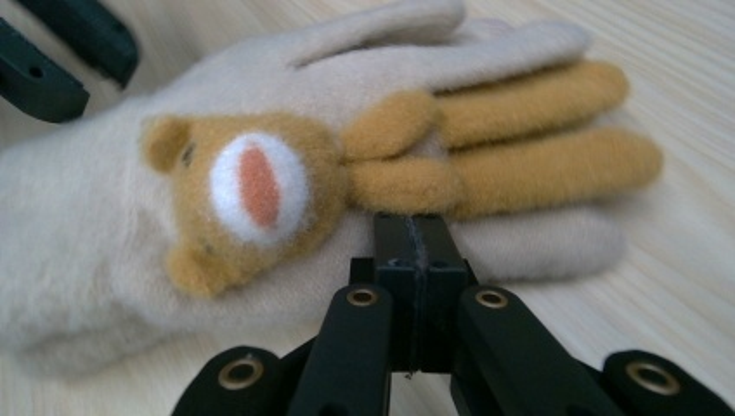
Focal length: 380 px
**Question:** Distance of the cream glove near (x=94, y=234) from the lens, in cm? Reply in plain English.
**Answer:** Maybe 9.1 centimetres.

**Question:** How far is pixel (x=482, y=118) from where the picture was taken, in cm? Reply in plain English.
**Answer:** That's 10.6 centimetres.

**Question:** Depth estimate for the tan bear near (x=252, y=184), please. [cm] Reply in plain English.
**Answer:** 7.8 centimetres, roughly.

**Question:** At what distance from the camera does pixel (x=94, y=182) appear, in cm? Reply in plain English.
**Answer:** Somewhere near 8.8 centimetres.

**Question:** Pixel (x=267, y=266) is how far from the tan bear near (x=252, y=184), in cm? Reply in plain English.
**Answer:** I get 2.0 centimetres.

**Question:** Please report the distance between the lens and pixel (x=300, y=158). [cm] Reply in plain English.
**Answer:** I'd say 8.4 centimetres.

